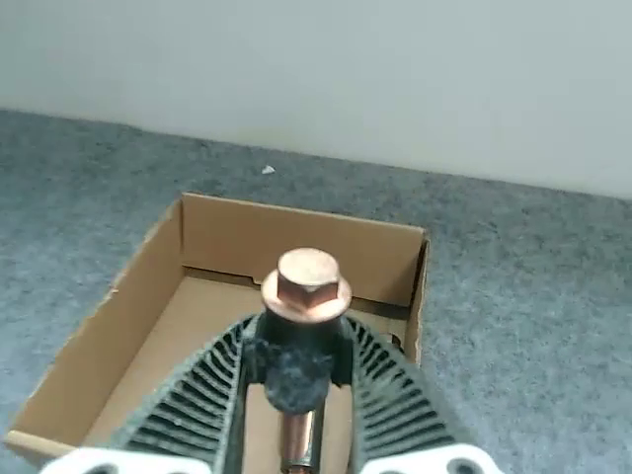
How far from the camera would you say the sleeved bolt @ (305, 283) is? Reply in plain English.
The estimated depth of the sleeved bolt @ (305, 283) from the camera is 10.1 centimetres.
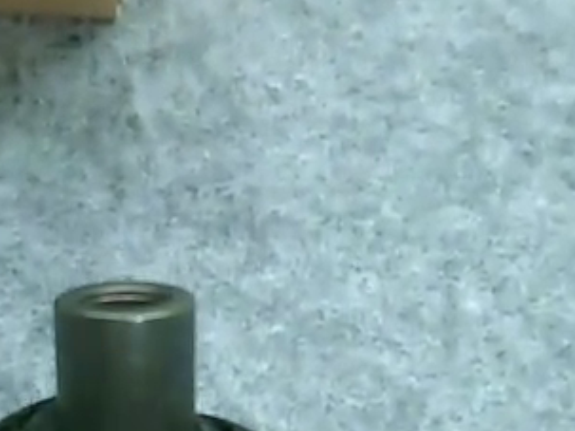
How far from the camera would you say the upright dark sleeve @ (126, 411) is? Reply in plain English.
The estimated depth of the upright dark sleeve @ (126, 411) from the camera is 10.6 centimetres.
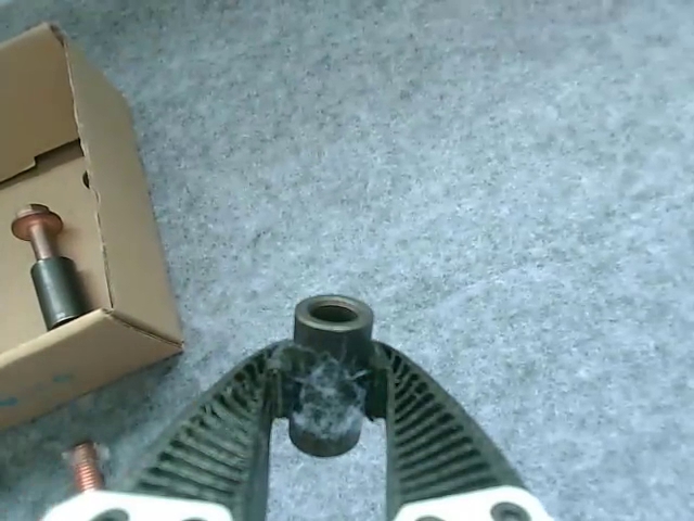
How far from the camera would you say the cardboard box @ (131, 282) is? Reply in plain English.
The estimated depth of the cardboard box @ (131, 282) from the camera is 18.5 centimetres.
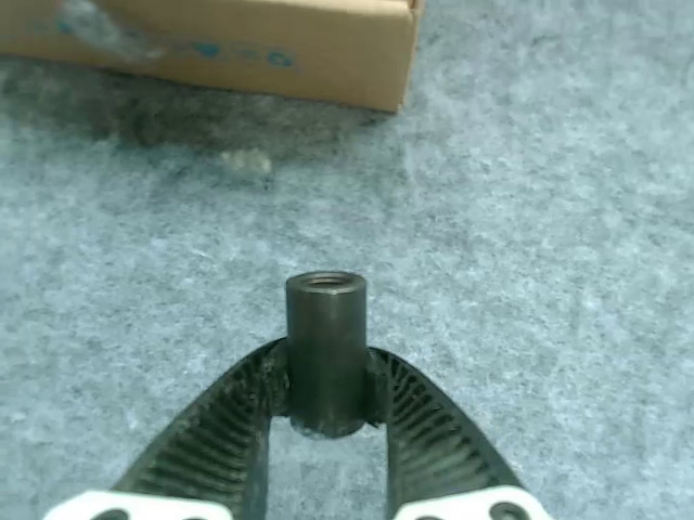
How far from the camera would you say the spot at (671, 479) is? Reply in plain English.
The estimated depth of the spot at (671, 479) from the camera is 15.0 centimetres.
